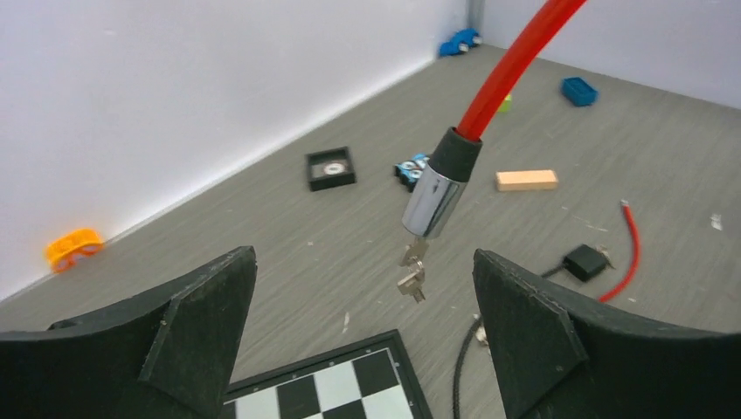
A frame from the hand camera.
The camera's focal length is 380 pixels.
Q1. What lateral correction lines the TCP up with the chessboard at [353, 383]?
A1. 0.5 inches left.

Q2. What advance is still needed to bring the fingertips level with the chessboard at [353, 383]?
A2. 0.6 inches.

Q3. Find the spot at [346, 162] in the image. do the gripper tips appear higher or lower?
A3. Lower.

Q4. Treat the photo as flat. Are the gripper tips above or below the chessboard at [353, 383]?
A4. Above.

